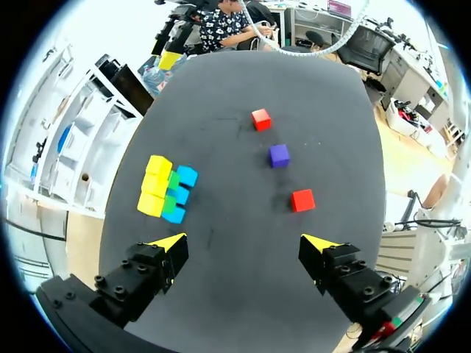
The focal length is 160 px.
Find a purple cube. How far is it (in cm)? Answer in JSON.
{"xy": [278, 151], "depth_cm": 25.5}
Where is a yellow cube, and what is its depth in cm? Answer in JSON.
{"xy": [149, 205], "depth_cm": 20.0}
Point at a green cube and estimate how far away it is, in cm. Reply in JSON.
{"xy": [171, 201], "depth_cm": 24.5}
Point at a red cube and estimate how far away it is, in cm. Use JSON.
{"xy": [303, 198], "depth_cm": 22.4}
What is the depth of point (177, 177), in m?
0.26
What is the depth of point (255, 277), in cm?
22.4
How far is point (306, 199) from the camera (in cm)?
22.2
